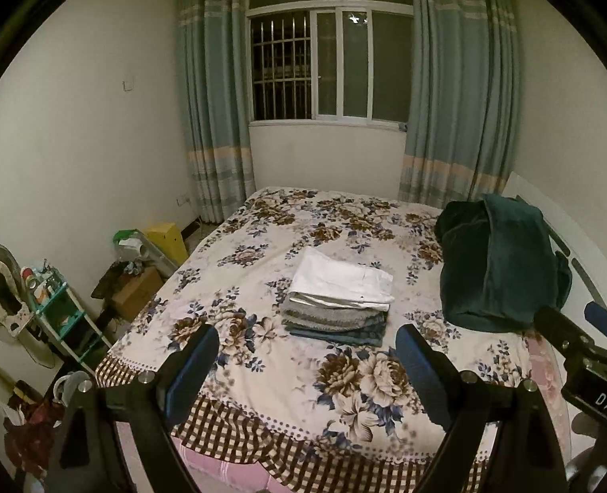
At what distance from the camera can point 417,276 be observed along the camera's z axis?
1027 mm

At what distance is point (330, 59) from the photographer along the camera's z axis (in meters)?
1.51

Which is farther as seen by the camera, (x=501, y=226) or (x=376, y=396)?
(x=501, y=226)

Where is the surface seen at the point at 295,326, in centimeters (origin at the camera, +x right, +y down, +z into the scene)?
(-2.6, 26.7, 79.4)

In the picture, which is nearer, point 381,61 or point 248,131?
point 381,61

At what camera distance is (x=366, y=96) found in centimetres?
159.2

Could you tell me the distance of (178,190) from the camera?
206.3 cm

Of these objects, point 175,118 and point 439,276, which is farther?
point 175,118

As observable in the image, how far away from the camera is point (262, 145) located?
1960 millimetres

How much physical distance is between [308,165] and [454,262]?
140.5cm

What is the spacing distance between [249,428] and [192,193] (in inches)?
88.89

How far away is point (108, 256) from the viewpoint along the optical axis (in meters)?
1.39

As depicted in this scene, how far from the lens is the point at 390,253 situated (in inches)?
46.00

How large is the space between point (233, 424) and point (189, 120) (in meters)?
2.22

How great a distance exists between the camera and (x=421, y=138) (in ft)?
4.77

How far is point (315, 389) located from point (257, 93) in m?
2.23

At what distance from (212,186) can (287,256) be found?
141.4 cm

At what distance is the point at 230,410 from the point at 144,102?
2.06 m

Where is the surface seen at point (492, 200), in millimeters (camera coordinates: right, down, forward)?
(912, -233, 917)

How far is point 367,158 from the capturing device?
1.75 meters

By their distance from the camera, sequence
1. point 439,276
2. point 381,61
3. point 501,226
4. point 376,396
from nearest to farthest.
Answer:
point 376,396, point 501,226, point 439,276, point 381,61

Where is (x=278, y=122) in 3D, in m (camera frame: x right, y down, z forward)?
(-0.206, -1.020, 1.822)

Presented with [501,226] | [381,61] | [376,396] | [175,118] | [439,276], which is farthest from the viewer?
[175,118]
